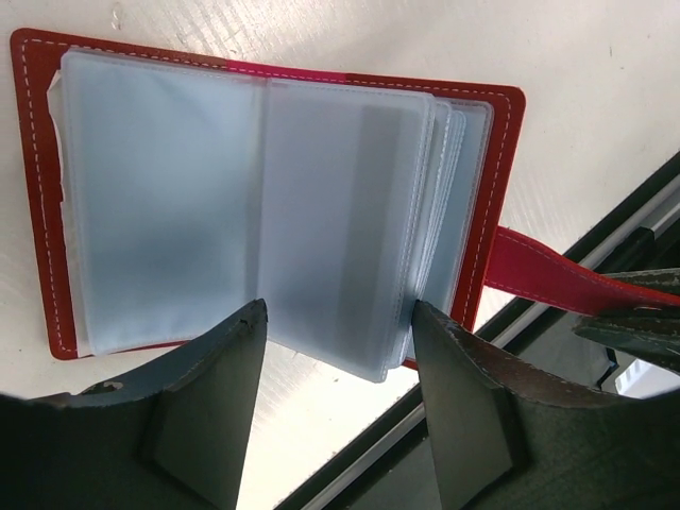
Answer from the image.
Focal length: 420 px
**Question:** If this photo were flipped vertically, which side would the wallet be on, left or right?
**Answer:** left

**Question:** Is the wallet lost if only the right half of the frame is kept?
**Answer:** yes

